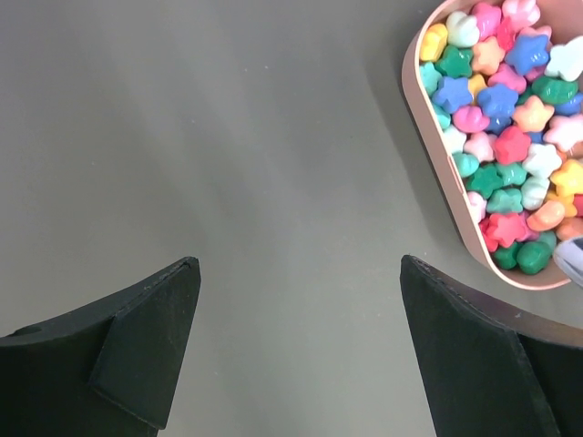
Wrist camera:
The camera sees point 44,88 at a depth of 258 mm.
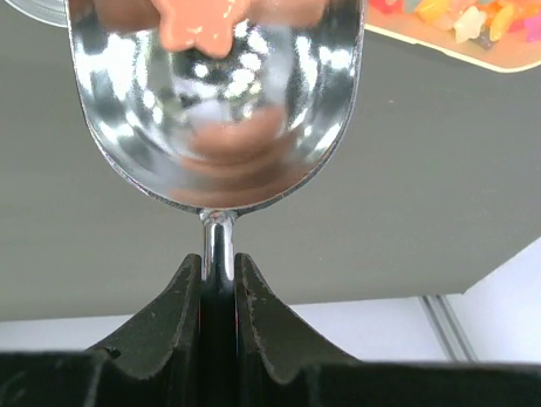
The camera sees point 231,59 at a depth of 99 mm.
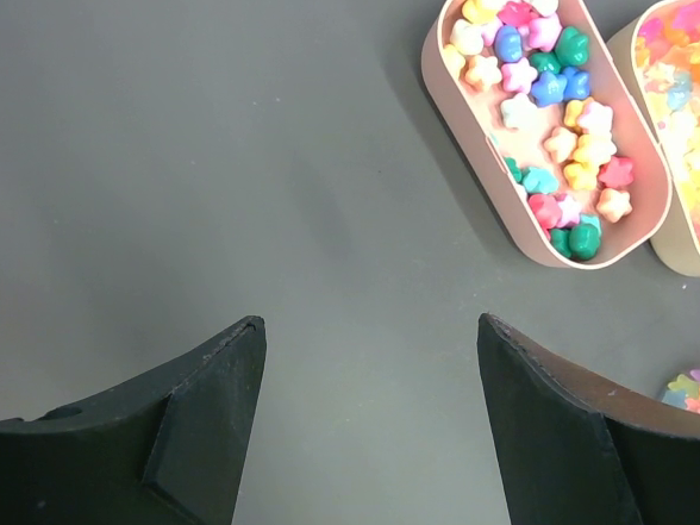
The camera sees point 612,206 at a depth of 308 mm.
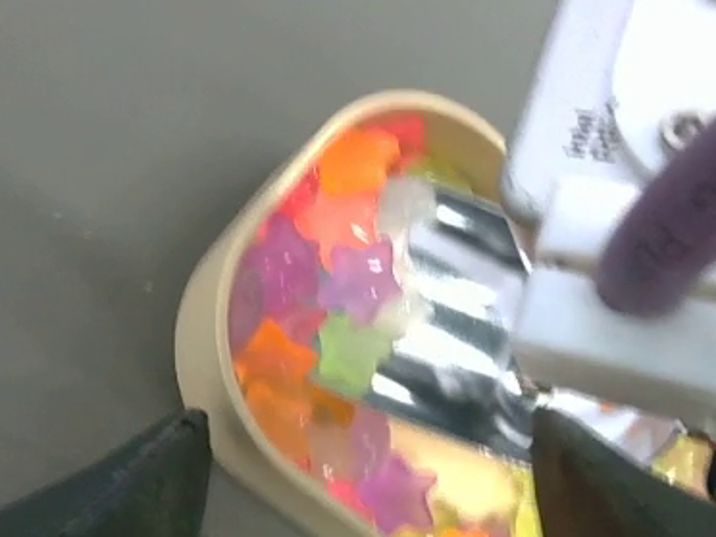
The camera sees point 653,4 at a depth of 89 mm.
